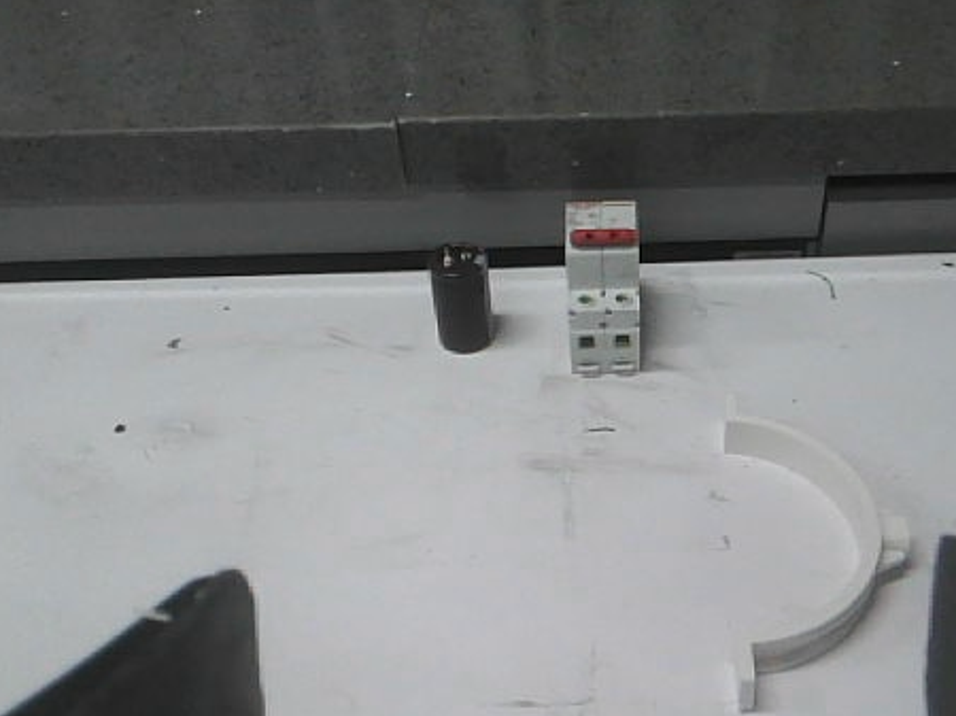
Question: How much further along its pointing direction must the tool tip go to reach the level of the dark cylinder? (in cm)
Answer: 39.6

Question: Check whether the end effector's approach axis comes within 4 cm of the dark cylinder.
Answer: no

